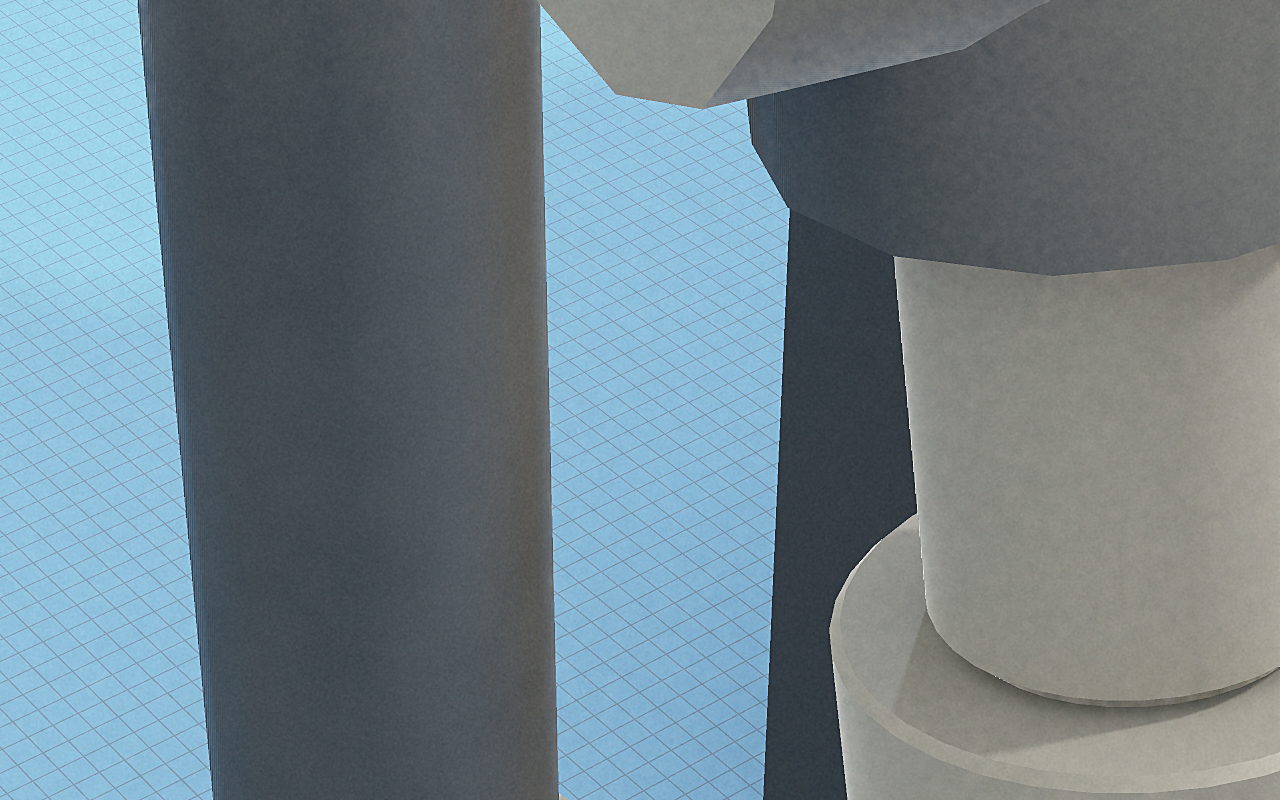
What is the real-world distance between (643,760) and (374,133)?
1.640ft

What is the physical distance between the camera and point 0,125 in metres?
1.48

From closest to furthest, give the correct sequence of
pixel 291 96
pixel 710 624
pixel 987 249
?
1. pixel 987 249
2. pixel 291 96
3. pixel 710 624

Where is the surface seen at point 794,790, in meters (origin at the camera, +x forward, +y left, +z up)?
(1.076, -0.046, -0.117)

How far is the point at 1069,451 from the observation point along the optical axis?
16.01 inches

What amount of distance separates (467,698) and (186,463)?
81 millimetres

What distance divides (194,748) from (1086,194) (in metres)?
0.84

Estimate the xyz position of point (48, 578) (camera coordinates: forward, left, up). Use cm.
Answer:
(124.5, 20.4, -6.2)

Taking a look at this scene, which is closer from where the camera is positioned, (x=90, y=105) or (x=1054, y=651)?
(x=1054, y=651)

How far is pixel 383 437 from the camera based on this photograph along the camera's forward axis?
74.9 centimetres

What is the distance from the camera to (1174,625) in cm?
41.6

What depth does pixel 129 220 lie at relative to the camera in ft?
4.66

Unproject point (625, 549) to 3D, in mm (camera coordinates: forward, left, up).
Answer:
(1262, 5, -52)

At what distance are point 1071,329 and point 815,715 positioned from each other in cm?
66.2

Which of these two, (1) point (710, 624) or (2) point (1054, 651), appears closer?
(2) point (1054, 651)

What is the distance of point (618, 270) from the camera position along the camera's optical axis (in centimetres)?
139.8

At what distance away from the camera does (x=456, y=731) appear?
80.0 centimetres

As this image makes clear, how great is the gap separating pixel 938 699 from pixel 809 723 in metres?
0.63

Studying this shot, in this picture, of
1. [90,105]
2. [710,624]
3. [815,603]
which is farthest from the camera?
[90,105]

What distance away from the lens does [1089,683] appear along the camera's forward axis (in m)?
0.42

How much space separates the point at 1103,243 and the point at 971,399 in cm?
4.0

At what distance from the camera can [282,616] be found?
0.78 meters
